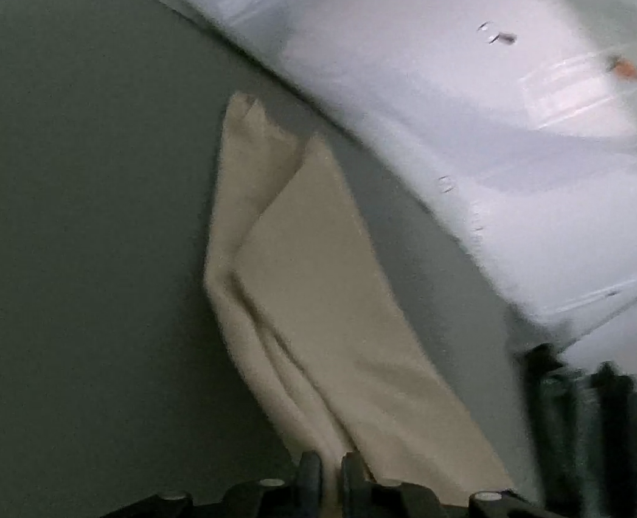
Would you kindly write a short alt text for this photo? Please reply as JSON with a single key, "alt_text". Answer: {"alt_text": "A folded beige cloth between dark gripper jaws on a grey surface, with white plastic packaging nearby"}
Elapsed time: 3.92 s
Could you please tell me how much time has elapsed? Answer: 3.92 seconds
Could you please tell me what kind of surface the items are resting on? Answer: A plain, dark grey flat surface
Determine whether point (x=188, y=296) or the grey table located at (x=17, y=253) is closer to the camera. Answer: Of point (x=188, y=296) and the grey table located at (x=17, y=253), the one in front from the camera's view is the grey table located at (x=17, y=253).
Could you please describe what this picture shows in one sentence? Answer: A piece of beige fabric lies folded on a grey surface with its lower end at a black gripper, while shiny white plastic packaging sits at the upper right and some dark material is at the lower right.
